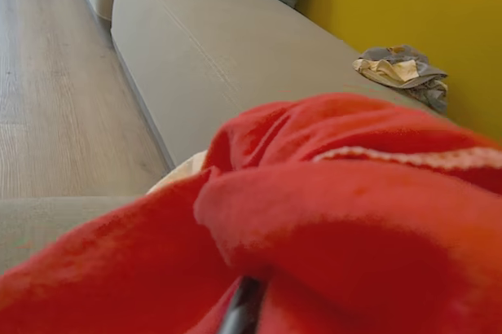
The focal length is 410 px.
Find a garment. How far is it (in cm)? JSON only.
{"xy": [394, 65], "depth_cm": 80.4}
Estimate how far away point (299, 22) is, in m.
1.06
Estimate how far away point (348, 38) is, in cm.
114.3
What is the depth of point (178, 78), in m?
0.80
